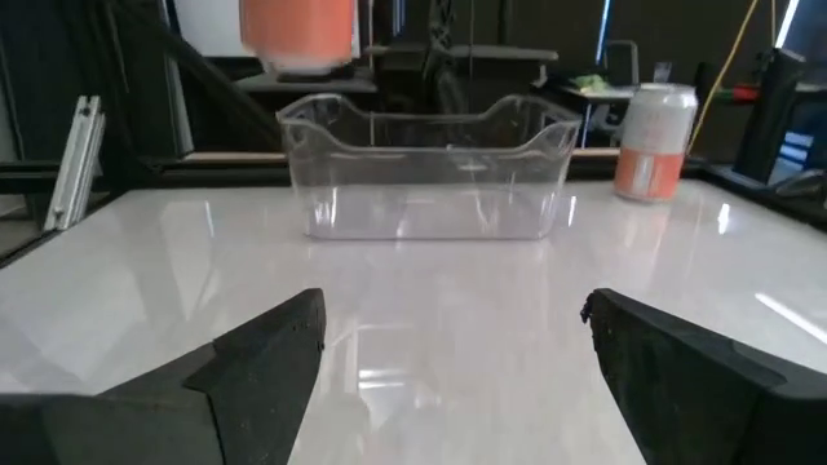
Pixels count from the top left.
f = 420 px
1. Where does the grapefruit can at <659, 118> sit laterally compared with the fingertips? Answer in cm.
23.3 right
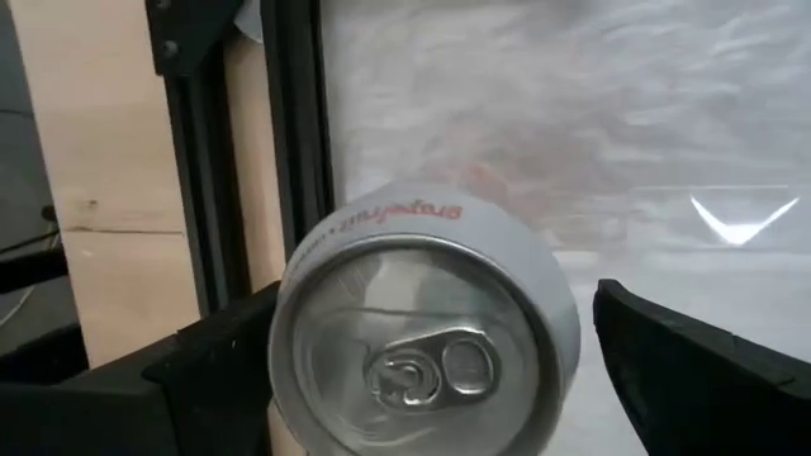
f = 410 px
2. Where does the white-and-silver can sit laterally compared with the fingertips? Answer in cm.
0.7 left
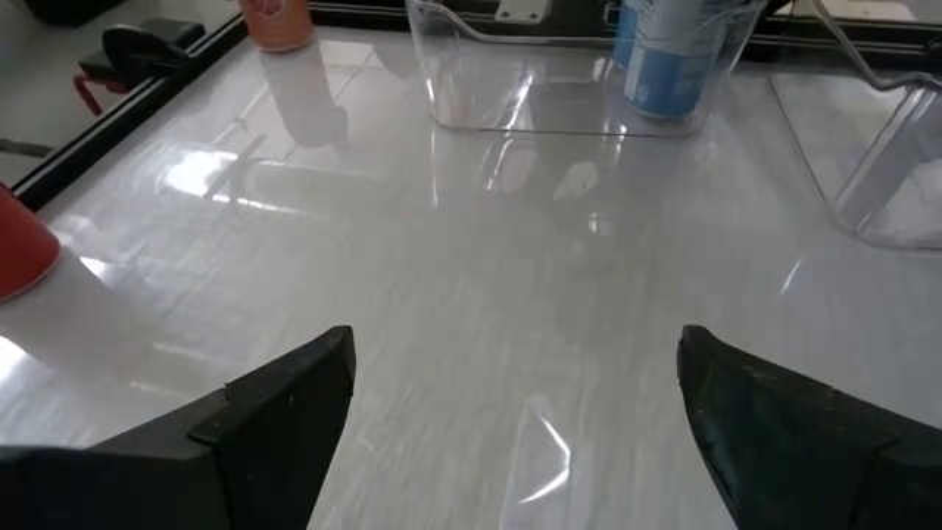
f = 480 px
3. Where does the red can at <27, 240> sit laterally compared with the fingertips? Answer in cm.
29.7 left
